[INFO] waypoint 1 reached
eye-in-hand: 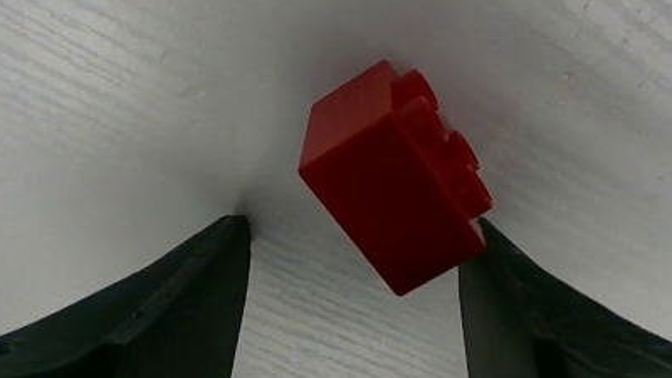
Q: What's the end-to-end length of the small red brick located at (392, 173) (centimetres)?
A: 4.1
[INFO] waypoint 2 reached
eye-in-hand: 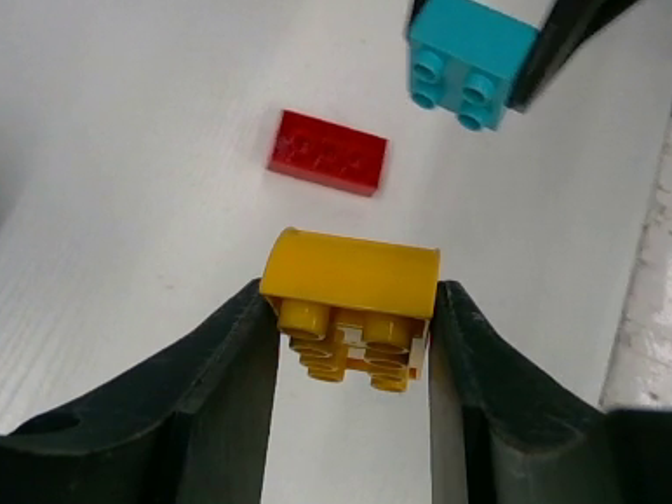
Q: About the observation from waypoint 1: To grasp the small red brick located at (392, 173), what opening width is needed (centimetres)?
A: 2.7
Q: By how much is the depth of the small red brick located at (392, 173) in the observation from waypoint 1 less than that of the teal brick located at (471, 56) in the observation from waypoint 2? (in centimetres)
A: 7.6
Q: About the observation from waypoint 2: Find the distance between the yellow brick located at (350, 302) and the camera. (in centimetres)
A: 12.2
